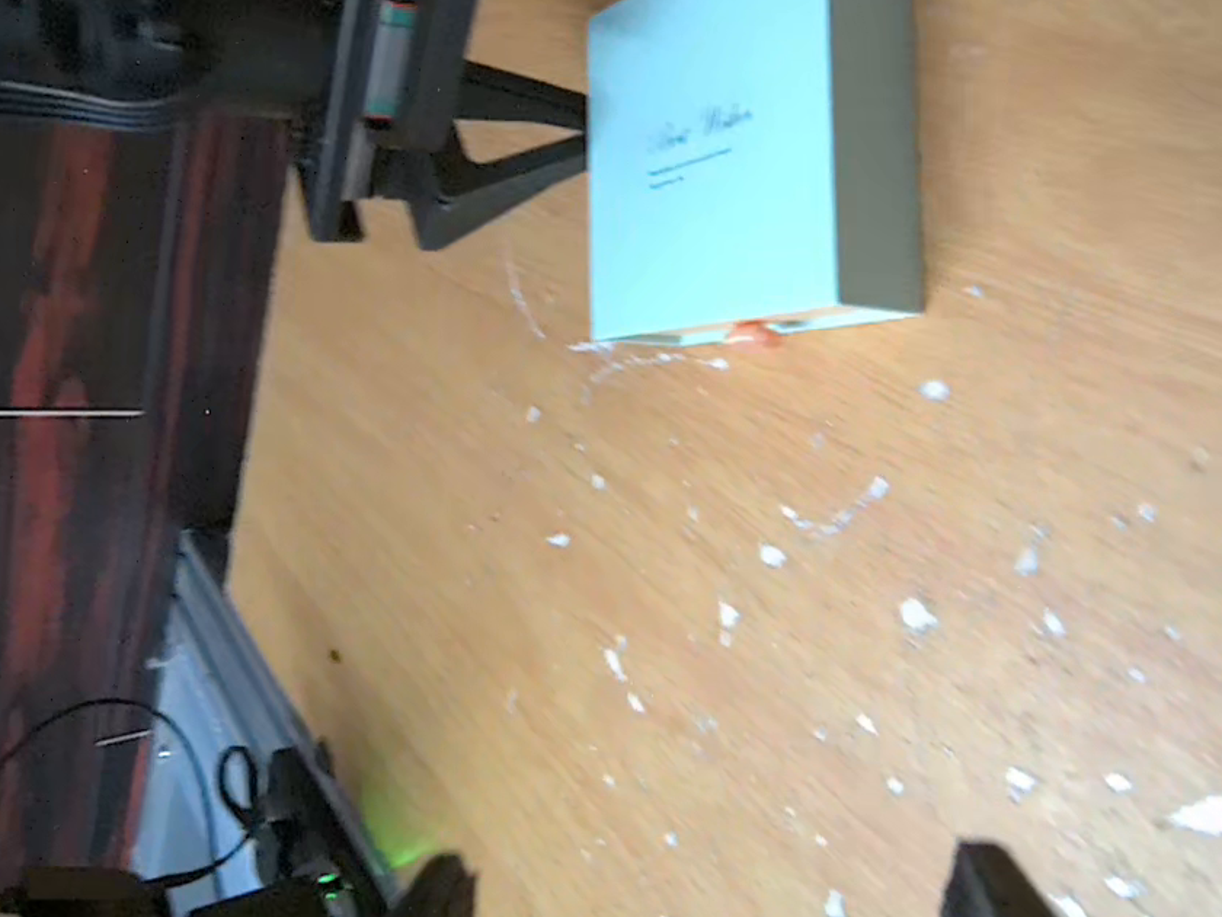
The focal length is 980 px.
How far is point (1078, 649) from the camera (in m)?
0.211
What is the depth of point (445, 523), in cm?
41.1
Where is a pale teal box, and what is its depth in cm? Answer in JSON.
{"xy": [752, 162], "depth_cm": 23.8}
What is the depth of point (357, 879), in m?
0.443
